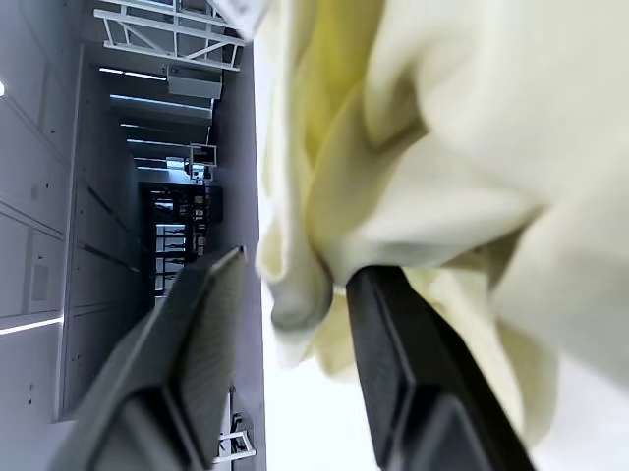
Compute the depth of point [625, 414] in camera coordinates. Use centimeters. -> 7.0 cm.
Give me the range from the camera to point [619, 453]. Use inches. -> 2.8 in.
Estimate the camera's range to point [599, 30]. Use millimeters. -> 63 mm.
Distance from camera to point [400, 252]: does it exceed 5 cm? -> Yes.
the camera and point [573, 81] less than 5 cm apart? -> No.
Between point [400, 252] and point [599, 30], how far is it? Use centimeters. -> 6.4 cm.
